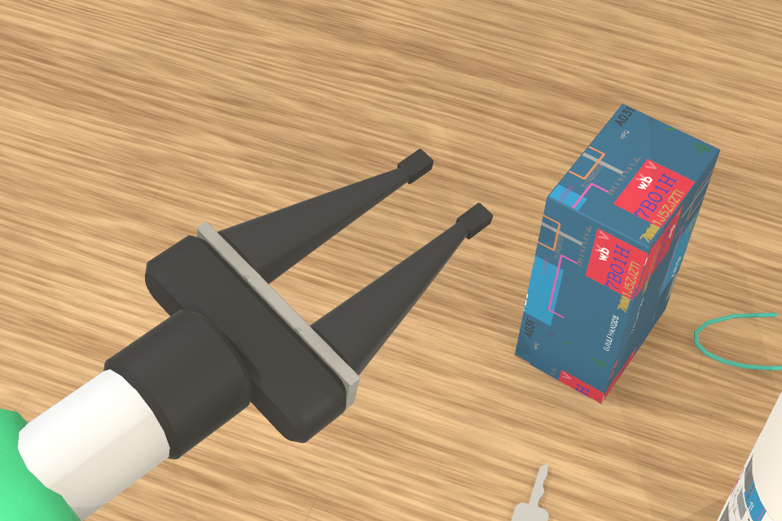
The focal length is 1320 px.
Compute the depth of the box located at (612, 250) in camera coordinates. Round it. About 72 cm.
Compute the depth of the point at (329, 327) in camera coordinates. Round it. About 56 cm.
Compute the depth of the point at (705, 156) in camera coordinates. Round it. About 75 cm.
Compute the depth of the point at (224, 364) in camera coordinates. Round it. About 54 cm.
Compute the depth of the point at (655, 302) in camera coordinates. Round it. About 82 cm.
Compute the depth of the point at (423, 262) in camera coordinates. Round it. About 60 cm.
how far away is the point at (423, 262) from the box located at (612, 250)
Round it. About 16 cm.
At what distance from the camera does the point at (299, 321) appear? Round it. About 57 cm.
